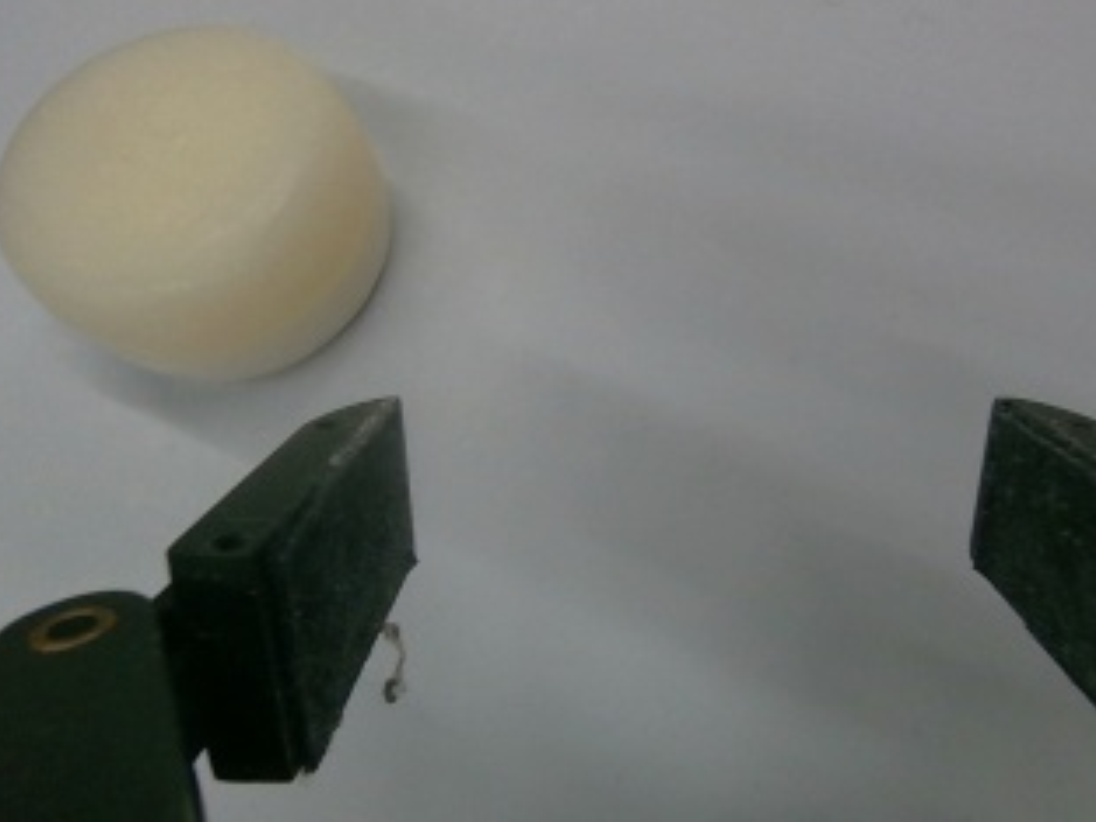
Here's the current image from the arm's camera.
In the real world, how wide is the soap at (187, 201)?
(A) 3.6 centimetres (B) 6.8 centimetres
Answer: B
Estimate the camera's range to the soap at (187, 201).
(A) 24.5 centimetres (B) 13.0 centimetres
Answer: B
